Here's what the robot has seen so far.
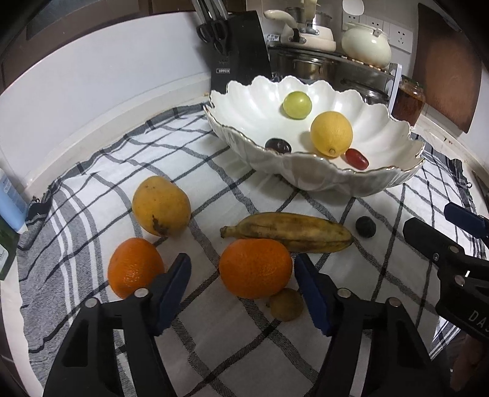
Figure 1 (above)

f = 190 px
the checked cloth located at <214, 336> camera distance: 10 cm.
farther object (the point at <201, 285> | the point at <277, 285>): The point at <201, 285>.
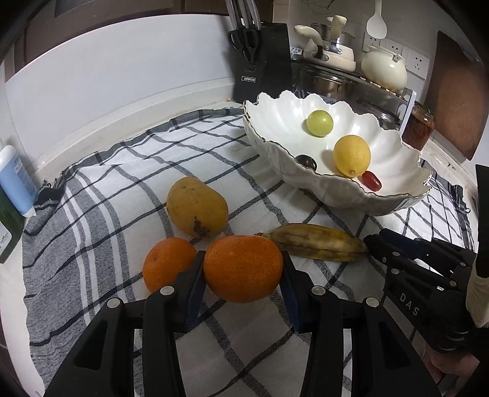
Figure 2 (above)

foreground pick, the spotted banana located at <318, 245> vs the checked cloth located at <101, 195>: The spotted banana.
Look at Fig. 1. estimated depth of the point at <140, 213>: 14 cm.
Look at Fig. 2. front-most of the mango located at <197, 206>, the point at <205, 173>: The mango located at <197, 206>.
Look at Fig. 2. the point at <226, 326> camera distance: 12 cm.
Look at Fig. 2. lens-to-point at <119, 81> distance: 24 cm.
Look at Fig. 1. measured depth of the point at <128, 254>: 11 cm.
